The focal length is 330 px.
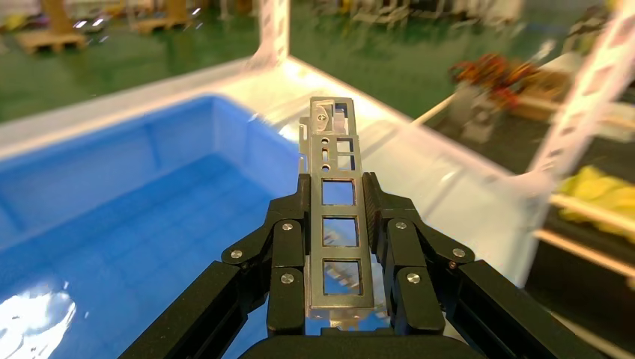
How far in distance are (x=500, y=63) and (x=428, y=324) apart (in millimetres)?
1371

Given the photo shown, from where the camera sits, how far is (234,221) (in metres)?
0.320

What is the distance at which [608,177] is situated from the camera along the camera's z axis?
97.6 cm

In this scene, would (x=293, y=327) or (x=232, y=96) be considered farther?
(x=232, y=96)

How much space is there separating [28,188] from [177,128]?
130mm

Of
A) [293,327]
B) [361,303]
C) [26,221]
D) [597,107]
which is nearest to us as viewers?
[293,327]

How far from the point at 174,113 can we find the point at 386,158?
0.273 metres

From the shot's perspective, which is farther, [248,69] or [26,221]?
[248,69]

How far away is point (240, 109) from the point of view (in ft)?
1.133

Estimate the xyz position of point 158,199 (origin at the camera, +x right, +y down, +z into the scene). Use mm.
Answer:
(-159, 16, 323)

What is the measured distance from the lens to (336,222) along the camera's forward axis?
0.316 metres

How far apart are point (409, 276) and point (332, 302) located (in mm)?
48

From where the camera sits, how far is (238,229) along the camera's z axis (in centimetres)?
31.3

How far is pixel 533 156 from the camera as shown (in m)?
1.072

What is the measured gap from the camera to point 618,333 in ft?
3.248

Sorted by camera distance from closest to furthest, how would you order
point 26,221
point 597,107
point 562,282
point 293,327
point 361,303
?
point 293,327, point 361,303, point 26,221, point 597,107, point 562,282

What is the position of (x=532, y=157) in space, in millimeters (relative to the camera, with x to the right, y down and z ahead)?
(705, -86, 1067)

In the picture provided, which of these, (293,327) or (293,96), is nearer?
(293,327)

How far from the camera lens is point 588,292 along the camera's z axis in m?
1.089

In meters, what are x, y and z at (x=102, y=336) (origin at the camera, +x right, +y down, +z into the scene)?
(-0.152, 0.108, 0.228)

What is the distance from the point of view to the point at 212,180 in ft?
1.160

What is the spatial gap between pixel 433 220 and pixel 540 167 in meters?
0.153

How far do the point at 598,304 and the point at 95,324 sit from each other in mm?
1391
